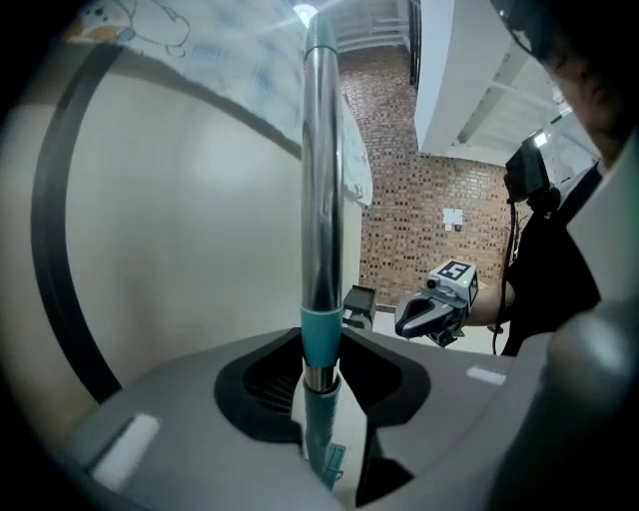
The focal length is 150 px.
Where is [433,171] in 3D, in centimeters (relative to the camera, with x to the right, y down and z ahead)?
(164.0, -122.2, 170.4)

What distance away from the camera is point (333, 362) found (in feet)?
0.29

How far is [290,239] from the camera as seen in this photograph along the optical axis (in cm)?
21.4

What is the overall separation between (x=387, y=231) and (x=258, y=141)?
2.24 meters

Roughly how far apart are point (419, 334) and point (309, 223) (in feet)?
0.79

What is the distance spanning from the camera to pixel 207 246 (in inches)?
4.14

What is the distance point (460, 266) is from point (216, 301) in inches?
15.17

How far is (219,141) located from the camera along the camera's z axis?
0.10 m

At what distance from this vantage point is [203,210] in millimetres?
99

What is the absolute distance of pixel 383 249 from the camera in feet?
7.09

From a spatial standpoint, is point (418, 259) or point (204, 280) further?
point (418, 259)

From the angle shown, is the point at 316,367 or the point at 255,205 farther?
the point at 255,205

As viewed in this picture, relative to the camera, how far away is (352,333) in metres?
0.09

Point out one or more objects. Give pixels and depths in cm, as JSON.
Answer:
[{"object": "mop", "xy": [320, 180], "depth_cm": 7.1}]

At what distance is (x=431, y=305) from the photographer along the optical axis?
216 mm

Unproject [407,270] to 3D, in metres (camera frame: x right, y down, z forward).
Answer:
(1.315, 0.239, 2.075)

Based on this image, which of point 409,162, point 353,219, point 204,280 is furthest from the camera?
point 409,162

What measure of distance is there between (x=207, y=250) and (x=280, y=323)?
0.15m
